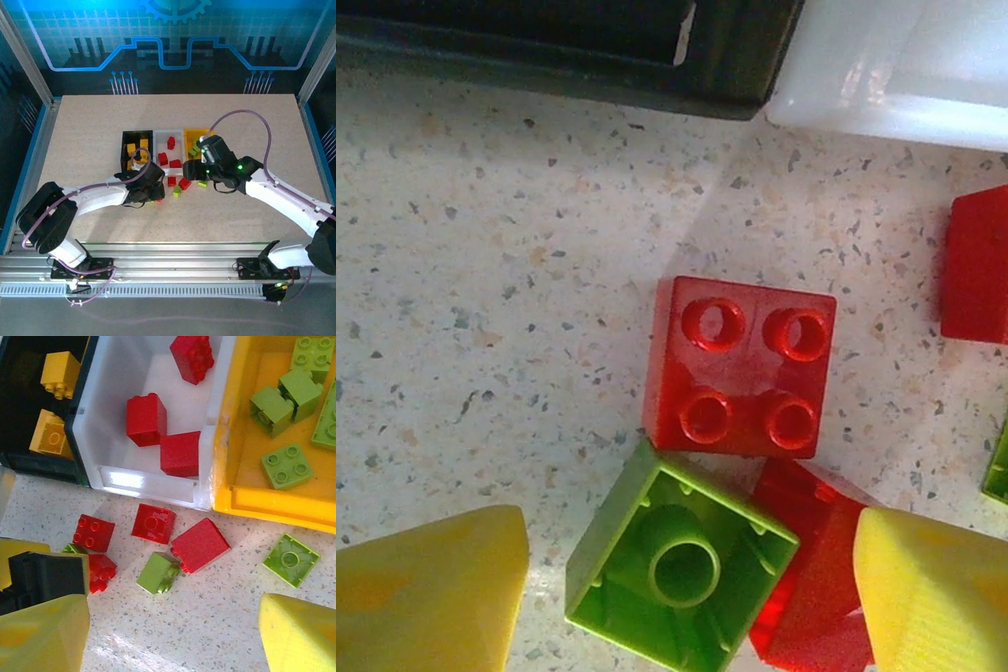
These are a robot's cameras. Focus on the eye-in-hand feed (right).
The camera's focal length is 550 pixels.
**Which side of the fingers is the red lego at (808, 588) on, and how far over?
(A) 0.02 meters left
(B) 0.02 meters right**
(B)

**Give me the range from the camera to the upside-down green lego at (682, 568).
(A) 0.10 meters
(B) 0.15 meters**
(A)

